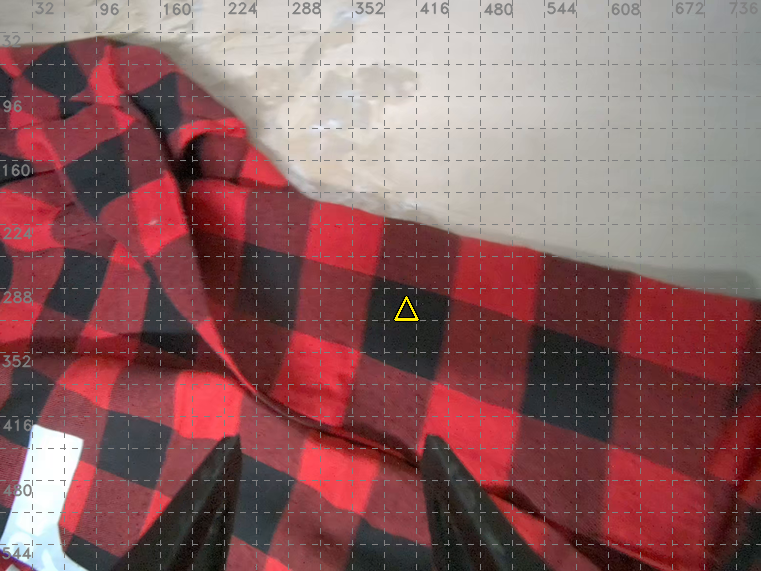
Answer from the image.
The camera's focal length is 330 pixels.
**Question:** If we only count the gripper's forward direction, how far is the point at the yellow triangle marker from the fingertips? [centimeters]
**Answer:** 7.7

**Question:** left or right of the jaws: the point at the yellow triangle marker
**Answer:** right

